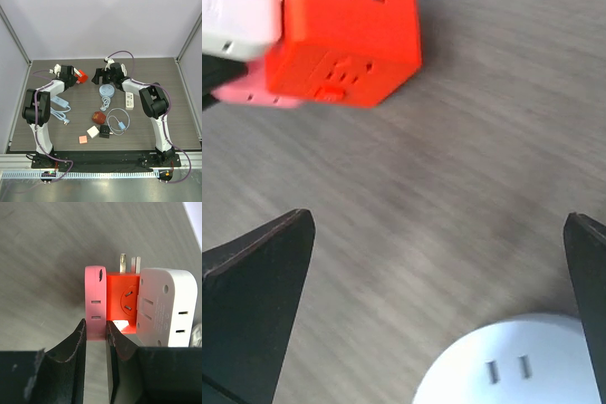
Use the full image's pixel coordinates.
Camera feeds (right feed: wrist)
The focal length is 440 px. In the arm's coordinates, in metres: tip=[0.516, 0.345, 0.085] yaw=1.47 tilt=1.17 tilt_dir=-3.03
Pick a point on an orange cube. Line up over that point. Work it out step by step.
Orange cube: at (345, 15)
Spot straight below the gripper: (497, 238)
Offset right in the picture ≈ -0.043 m
Offset up in the picture ≈ 0.091 m
Picture right, in the arm's axes = (cos(yaw), sin(yaw)) = (cos(1.47), sin(1.47)) = (0.101, 0.995)
Picture up, in the arm's axes = (-sin(yaw), cos(yaw)) = (-0.995, 0.101)
Move = offset right * picture right + offset up * picture up = -0.043 * (0.101, 0.995) + 0.091 * (-0.995, 0.101) = (-0.095, -0.034) m
New position = tip + move = (0.516, 0.345) + (-0.095, -0.034) = (0.421, 0.311) m
Length of the move = sqrt((-0.095)^2 + (-0.034)^2) = 0.101 m
Lined up to begin with (within 0.02 m)? 0.101 >= 0.02, so no
